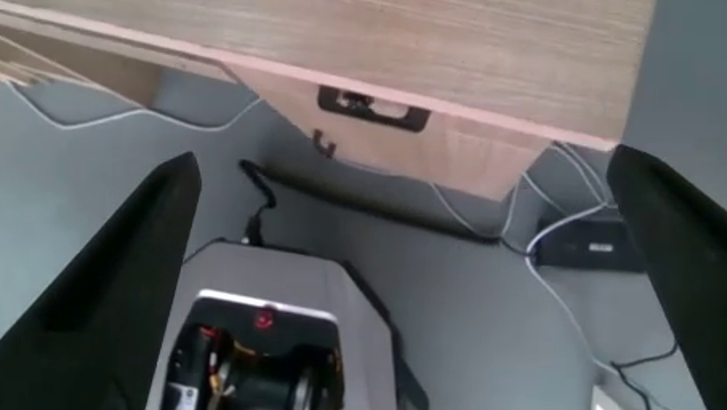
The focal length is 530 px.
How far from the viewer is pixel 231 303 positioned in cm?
85.3

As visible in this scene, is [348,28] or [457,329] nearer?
[348,28]

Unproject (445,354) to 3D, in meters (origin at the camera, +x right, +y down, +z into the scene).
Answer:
(0.167, 0.305, 1.070)

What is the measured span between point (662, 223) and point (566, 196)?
1035 mm

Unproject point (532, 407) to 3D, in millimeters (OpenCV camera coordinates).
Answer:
(332, 399, 1035)

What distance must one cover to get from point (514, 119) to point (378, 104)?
127 millimetres

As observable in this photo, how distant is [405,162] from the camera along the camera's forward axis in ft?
2.676

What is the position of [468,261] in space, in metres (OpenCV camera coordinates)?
(0.216, 0.117, 1.083)

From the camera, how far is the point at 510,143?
51.6 centimetres

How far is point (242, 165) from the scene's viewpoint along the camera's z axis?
3.871ft

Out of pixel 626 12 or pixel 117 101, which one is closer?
pixel 626 12

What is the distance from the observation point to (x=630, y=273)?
3.377 feet

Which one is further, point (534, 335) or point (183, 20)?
point (534, 335)

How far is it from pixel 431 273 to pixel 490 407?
0.289 metres

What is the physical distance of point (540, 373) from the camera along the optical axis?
3.403 feet

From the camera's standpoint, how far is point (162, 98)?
4.087ft

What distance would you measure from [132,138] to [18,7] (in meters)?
0.829

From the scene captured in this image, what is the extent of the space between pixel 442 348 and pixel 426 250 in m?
0.201

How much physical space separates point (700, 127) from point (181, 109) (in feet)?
3.737

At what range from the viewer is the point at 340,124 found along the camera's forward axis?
0.641 m

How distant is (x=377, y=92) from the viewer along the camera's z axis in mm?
406
